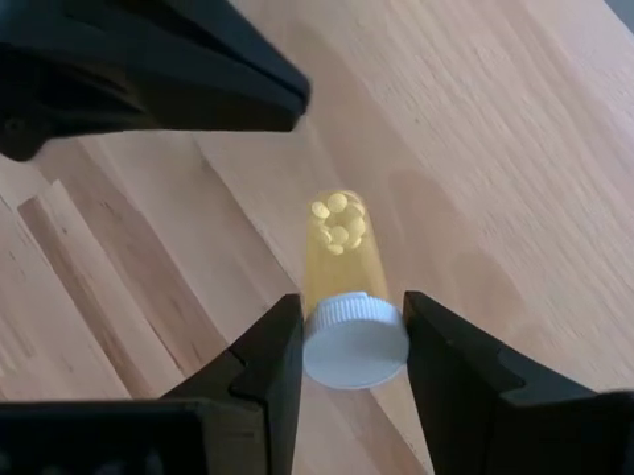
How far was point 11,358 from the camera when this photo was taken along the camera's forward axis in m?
0.348

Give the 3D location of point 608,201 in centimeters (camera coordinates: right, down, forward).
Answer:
(13.1, -1.6, 19.2)

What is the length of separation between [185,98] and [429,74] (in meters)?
0.135

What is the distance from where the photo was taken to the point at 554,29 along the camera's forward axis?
0.653ft

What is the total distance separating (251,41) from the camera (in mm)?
103

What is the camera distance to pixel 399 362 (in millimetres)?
98

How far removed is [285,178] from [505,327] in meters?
0.119

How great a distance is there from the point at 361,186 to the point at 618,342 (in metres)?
0.132

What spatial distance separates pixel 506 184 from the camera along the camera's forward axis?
194 millimetres

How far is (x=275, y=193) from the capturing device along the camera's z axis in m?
0.198

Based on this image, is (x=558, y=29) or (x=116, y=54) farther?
(x=558, y=29)

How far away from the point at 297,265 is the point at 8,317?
297 millimetres

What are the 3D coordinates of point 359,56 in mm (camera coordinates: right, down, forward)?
(20, -85, 201)

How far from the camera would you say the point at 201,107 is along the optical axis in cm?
10.6

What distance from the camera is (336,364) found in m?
0.097

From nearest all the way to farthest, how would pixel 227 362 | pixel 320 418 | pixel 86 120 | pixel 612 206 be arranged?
pixel 227 362
pixel 86 120
pixel 612 206
pixel 320 418

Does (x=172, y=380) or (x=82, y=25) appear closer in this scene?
(x=82, y=25)

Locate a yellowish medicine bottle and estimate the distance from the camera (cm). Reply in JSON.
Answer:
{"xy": [345, 244], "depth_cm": 12.5}
